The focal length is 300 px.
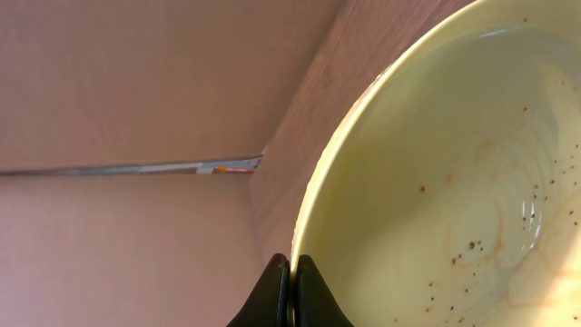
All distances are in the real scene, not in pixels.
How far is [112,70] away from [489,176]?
535 mm

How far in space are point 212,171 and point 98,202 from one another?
311 mm

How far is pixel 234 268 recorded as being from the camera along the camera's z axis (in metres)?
0.768

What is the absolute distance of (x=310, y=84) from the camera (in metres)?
0.564

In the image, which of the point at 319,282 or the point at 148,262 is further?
the point at 148,262

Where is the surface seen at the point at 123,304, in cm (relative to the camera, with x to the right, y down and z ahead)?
(-37.2, 31.1, 64.9)

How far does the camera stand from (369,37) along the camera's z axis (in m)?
0.413

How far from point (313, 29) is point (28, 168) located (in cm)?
68.3

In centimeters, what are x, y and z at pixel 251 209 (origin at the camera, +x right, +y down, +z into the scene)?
(-11.9, 13.1, 86.8)

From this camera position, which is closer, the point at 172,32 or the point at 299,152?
the point at 172,32

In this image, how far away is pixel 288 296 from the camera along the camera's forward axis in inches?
2.97

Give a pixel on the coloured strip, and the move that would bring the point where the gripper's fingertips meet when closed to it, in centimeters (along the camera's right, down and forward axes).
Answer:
(219, 165), offset (-21.9, -3.0, 80.4)

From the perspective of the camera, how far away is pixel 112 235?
2.326ft

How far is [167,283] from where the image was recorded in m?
0.699

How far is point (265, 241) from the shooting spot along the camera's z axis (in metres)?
0.788

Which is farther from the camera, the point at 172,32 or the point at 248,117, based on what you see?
the point at 248,117

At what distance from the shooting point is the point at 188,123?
2.125 ft

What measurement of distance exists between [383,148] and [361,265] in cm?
4.5
